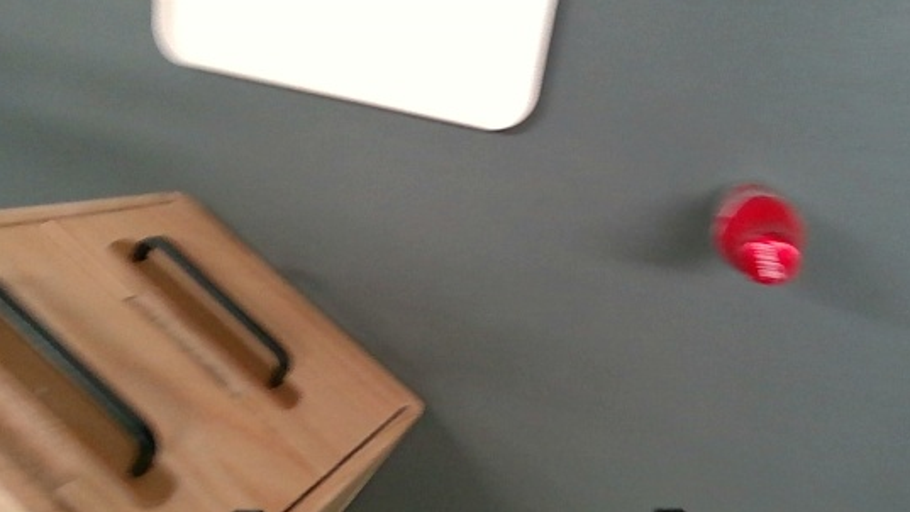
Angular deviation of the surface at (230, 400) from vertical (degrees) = 2
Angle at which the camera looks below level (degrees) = 67
